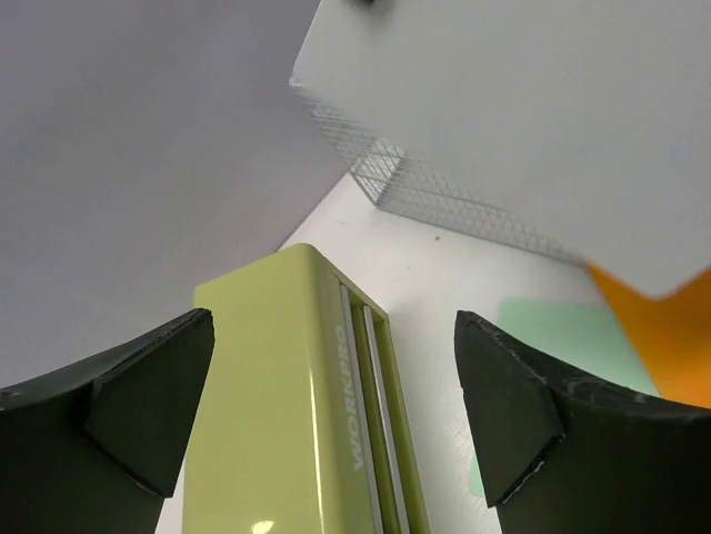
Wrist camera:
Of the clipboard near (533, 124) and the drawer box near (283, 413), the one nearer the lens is the clipboard.
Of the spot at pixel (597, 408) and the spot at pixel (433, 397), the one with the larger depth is the spot at pixel (433, 397).
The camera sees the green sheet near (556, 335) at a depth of 47 cm.
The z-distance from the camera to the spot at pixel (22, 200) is 46 cm.
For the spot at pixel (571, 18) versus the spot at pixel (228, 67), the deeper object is the spot at pixel (228, 67).
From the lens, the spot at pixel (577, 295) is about 48 cm away.
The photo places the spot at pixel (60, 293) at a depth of 54 cm.
